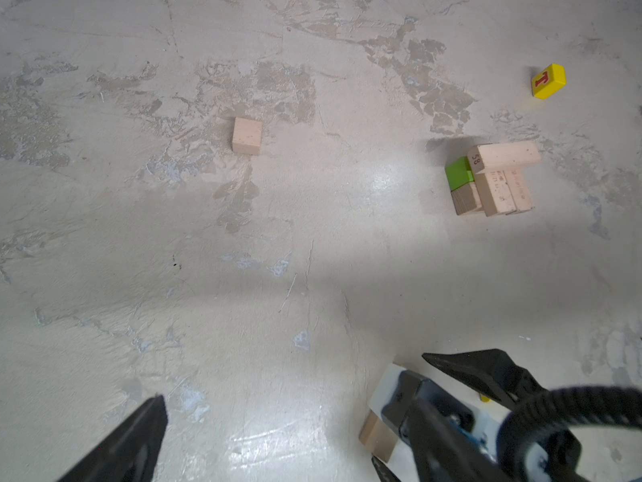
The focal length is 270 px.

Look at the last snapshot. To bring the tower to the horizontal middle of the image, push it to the left.
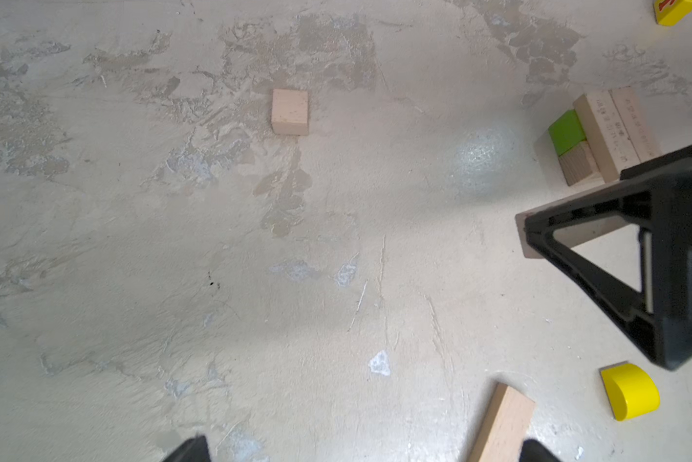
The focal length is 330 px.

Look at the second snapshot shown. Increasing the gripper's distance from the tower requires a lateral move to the left.
